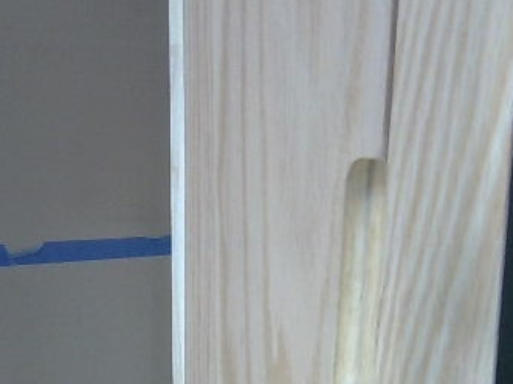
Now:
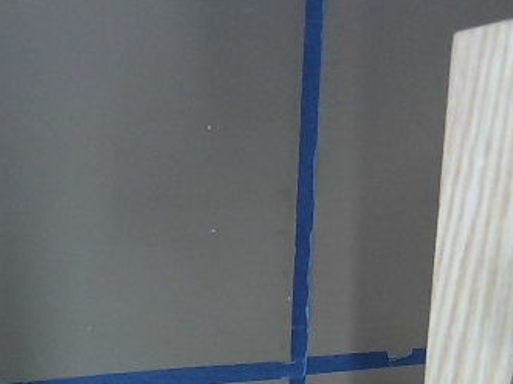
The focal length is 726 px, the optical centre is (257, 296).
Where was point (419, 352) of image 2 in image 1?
[54, 245]
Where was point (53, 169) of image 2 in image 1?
out of view
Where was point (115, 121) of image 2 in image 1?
out of view
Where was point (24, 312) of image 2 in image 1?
out of view
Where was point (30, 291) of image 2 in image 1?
out of view
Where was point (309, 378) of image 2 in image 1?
out of view
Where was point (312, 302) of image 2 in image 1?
out of view
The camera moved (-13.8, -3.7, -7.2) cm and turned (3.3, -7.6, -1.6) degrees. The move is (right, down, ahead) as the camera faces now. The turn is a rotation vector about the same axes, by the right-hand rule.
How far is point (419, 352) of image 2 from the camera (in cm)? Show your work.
In image 1: (54, 245)
Lens distortion: small
Without the rotation = (54, 245) rotated by (-3.3, 7.6, 1.6) degrees = (156, 284)
Shift in x = 156 - 419 = -263 px
Pixels from centre = 156 - 257 = -101 px
Depth = (focal length * move right - pixels from centre * move ahead) / shift = (726 * (-13.8) - (-101) * (-7.2)) / (-263) = (-10018.8 - 727.2) / (-263) = -10746 / (-263) = 40.9 cm
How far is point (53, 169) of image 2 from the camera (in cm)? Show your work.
In image 1: out of view, so can't triangulate
Depth by eye ≈ 32.0 cm
